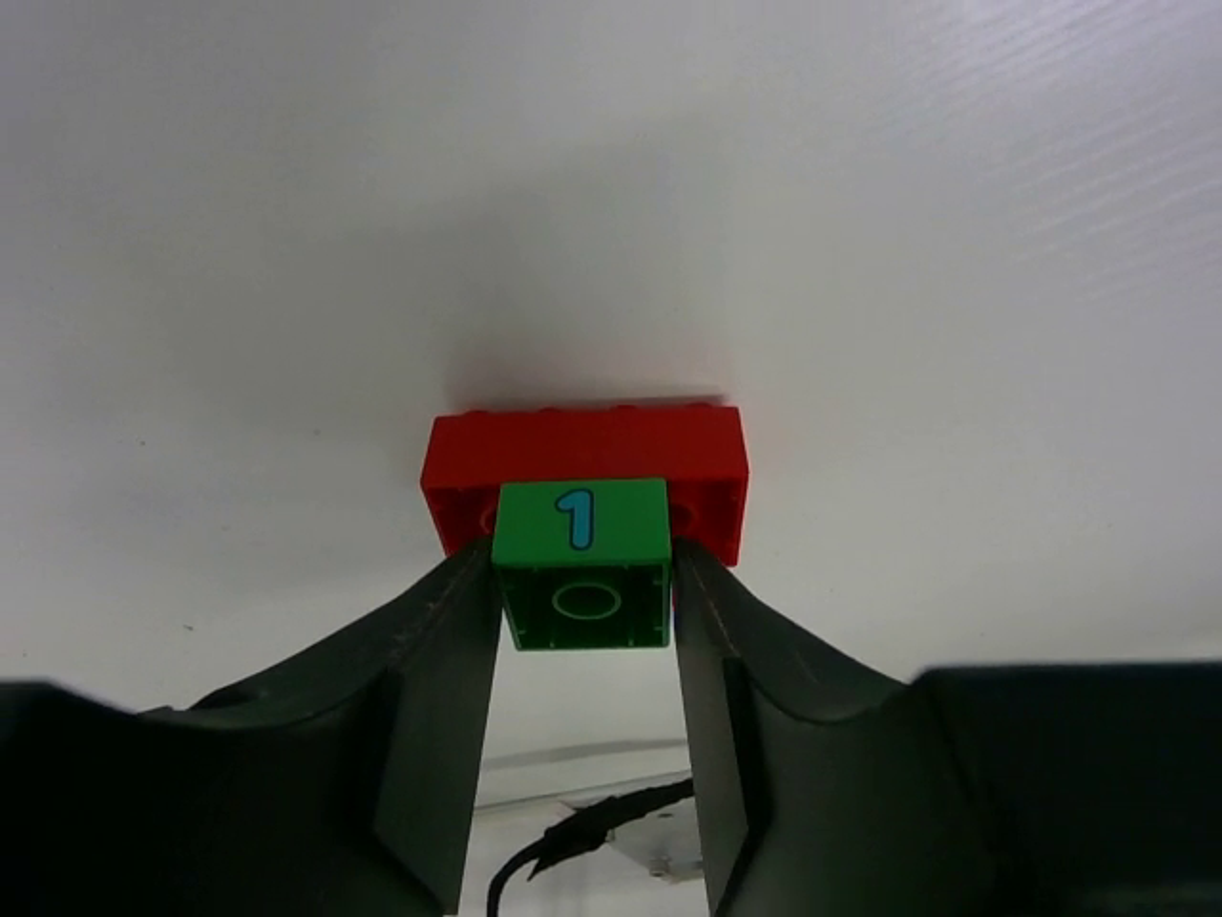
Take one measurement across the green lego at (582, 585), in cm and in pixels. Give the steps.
Real span ~ 3.4 cm
Edges: (582, 482), (582, 648)
Span in pixels = 648 - 482 = 166 px
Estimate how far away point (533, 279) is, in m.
0.136
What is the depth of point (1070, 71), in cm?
11.0
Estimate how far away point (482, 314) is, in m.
0.141
